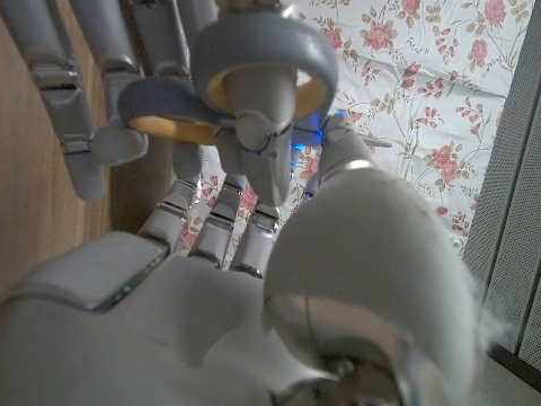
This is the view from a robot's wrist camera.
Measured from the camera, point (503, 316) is 124.7 cm away.
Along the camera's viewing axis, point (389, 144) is 67.2 cm out.
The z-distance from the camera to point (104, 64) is 10.8 cm.
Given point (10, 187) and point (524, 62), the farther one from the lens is point (524, 62).
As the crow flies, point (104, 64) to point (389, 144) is 68.8 cm.
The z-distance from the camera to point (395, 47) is 63.9 cm.
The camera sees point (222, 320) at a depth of 6.3 cm.
